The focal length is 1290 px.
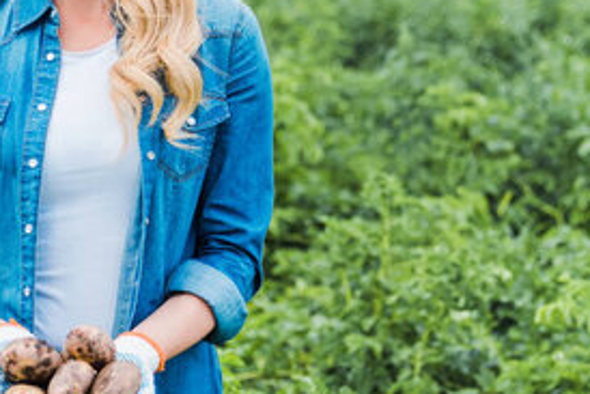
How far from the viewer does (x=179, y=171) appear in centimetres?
198

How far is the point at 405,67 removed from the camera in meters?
6.32

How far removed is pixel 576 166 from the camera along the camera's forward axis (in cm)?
532

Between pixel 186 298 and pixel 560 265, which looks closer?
pixel 186 298

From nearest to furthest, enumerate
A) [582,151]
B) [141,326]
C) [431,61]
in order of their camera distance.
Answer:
[141,326]
[582,151]
[431,61]

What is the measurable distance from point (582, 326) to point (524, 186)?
1.56m

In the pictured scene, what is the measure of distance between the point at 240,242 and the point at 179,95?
0.25m

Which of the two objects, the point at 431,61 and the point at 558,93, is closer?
the point at 558,93

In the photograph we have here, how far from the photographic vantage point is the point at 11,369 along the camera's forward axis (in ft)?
5.79

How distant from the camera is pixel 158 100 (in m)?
1.92

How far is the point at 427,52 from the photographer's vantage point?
6581 mm

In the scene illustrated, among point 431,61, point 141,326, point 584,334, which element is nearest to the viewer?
point 141,326

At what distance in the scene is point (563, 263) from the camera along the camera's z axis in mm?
4141

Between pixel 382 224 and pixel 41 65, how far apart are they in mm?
2417

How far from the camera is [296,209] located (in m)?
5.07

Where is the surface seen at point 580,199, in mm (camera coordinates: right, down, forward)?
(1096, 9, 4954)

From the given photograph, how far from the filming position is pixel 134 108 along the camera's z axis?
1.93 meters

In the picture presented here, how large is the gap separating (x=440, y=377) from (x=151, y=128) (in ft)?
7.19

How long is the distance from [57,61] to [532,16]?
559cm

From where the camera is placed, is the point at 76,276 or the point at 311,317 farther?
the point at 311,317

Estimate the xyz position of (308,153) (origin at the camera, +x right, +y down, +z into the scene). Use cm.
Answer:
(6, -17, 516)

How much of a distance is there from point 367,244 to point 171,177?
7.59 ft

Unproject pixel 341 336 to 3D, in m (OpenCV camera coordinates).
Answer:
(0.14, 0.42, 3.95)
